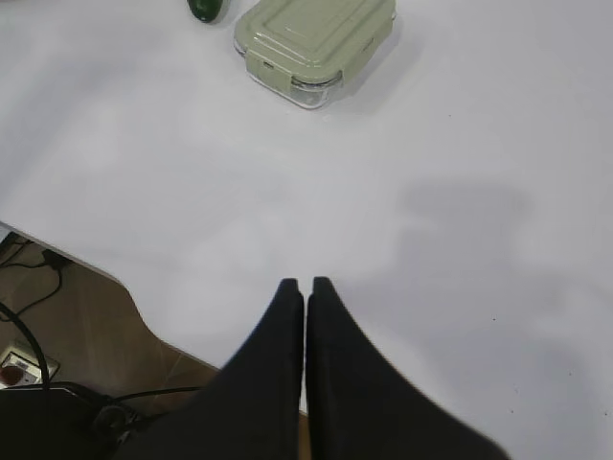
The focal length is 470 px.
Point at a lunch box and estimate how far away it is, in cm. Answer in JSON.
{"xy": [316, 40], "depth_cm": 38.2}
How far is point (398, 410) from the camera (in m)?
0.07
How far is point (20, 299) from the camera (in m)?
1.09
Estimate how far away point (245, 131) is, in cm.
40.6
